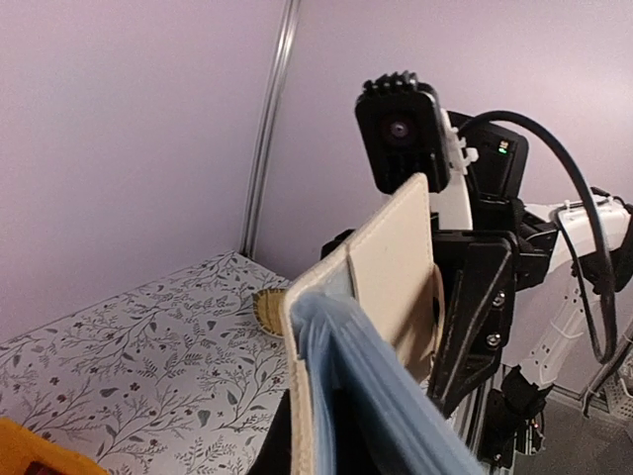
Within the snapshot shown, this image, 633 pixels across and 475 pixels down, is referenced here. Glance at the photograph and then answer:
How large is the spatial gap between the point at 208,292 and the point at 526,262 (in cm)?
66.7

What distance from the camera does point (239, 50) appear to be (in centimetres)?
68.7

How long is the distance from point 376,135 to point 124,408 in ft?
1.689

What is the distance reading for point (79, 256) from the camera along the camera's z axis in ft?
1.744

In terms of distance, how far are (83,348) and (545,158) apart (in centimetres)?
94.7

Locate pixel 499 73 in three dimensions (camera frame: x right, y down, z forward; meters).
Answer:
(0.379, -0.323, 0.560)

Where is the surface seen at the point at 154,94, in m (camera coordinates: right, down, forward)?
(-0.300, -0.262, 0.555)

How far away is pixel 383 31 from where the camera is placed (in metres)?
0.659

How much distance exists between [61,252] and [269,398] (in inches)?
17.82

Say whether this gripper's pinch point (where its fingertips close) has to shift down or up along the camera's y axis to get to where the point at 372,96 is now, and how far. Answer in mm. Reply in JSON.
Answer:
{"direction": "up", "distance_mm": 110}

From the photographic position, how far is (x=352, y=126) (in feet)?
2.484

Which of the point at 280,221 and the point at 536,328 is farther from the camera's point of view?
the point at 280,221

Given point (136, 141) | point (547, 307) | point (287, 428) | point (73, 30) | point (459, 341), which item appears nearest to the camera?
point (287, 428)

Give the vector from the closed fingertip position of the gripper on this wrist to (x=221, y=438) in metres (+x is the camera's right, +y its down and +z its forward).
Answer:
(-0.134, 0.247, 0.320)

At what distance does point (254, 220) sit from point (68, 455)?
30.42 inches

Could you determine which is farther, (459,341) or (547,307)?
(547,307)

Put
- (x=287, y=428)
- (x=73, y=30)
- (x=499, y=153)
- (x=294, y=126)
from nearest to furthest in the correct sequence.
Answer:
(x=287, y=428), (x=499, y=153), (x=73, y=30), (x=294, y=126)

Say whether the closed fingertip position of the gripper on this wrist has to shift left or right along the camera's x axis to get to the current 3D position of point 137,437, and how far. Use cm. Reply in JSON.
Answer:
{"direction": "left", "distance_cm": 24.8}

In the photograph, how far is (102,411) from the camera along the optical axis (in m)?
0.388

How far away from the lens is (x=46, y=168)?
423 mm

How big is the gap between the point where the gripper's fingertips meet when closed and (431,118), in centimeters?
11.8

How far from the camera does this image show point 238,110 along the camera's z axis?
0.766 meters

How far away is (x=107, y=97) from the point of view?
0.474m

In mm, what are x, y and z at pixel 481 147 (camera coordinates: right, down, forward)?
(112, -57, 201)

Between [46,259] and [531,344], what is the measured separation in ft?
3.351

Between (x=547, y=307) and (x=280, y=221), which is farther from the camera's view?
(x=280, y=221)

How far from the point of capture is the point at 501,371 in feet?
2.197
